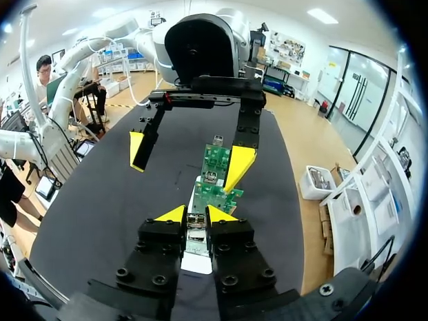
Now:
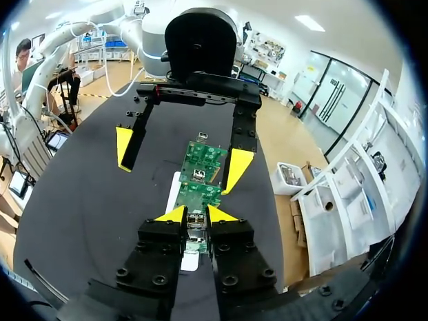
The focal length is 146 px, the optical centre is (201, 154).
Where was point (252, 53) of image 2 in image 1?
[274, 54]
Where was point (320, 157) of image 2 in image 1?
[349, 158]
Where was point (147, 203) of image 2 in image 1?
[168, 206]
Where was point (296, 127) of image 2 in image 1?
[324, 128]
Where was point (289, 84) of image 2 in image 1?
[314, 83]
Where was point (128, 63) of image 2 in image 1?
[153, 73]
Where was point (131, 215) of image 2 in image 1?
[150, 216]
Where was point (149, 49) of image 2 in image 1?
[163, 59]
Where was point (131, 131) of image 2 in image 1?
[142, 134]
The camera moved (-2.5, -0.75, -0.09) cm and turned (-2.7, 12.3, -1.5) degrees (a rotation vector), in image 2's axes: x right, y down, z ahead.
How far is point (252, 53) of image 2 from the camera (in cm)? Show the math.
In image 1: (274, 54)
Lens distortion: too large to triangulate
Estimated depth ~ 303.1 cm
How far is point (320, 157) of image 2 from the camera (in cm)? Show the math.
In image 1: (349, 158)
Lens distortion: too large to triangulate
Estimated depth ~ 224.1 cm
